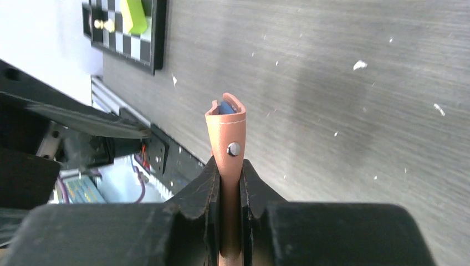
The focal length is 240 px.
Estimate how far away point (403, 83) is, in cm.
17.9
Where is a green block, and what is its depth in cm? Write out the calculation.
Location: (134, 21)
Opposite edges: (123, 18), (144, 15)
Apparent span = sqrt((144 - 123)^2 + (18 - 15)^2) = 21 px
Physical span: about 3.3 cm
Depth = focal length * physical span / apparent span = 240 * 3.3 / 21 = 37.7 cm
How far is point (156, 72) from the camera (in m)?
0.423
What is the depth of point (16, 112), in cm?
16.7
